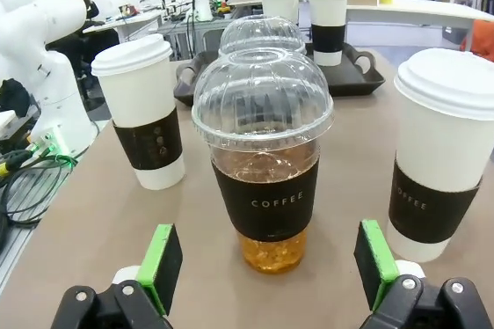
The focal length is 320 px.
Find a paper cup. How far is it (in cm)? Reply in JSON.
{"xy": [329, 2], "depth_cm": 59.7}
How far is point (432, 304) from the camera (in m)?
0.083
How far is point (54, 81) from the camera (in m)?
0.604
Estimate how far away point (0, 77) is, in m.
2.020
